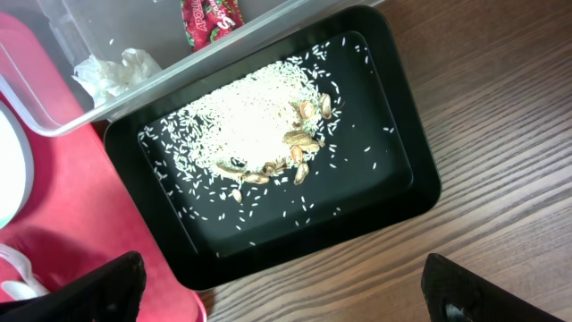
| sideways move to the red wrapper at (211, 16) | 0.07 metres to the left. |
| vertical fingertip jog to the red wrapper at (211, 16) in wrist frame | 0.08 metres up. |
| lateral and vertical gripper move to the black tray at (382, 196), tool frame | 0.10 metres to the right, 0.09 metres down. |
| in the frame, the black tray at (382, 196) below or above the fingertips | Above. |
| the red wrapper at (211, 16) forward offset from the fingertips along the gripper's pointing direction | 0.22 metres. |
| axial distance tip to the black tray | 0.18 metres. |
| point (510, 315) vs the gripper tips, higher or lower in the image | Lower. |
